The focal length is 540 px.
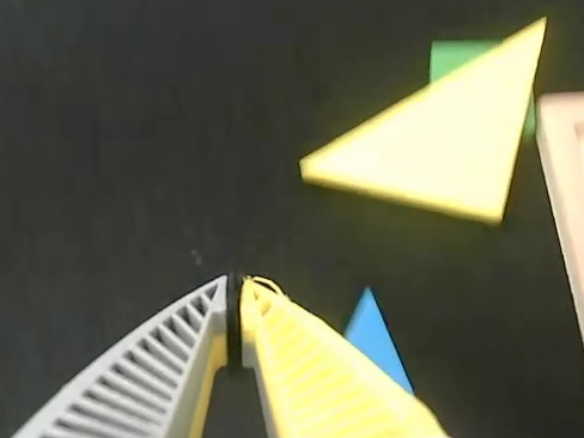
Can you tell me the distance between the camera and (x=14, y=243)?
19.6cm

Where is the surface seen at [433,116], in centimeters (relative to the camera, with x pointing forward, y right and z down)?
(19.7, 5.0, -3.6)

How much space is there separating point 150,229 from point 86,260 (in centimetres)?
2.5

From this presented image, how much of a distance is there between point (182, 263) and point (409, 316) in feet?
0.252

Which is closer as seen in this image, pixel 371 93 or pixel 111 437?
pixel 111 437

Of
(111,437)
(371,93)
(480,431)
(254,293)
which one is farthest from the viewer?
(371,93)

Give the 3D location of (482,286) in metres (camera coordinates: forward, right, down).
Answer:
(0.174, 0.059, 0.021)

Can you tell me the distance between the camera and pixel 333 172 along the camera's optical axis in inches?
7.65

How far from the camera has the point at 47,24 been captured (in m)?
0.244

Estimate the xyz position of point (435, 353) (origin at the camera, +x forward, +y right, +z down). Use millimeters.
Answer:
(166, 43, 40)

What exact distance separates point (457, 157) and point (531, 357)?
68 mm

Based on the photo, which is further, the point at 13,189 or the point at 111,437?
the point at 13,189

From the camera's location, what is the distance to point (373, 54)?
0.715 feet

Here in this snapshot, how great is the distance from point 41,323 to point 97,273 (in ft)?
0.080

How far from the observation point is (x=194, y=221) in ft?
0.631

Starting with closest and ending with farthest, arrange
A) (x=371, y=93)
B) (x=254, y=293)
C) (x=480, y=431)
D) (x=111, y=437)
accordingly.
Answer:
(x=111, y=437)
(x=254, y=293)
(x=480, y=431)
(x=371, y=93)

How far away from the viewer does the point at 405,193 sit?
18.8 centimetres

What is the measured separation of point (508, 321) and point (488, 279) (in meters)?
0.014

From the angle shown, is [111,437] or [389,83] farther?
[389,83]

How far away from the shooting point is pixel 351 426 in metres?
0.087

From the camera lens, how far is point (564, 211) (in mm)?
180

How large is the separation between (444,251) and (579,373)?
0.050 metres

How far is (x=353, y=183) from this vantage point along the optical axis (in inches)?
7.56
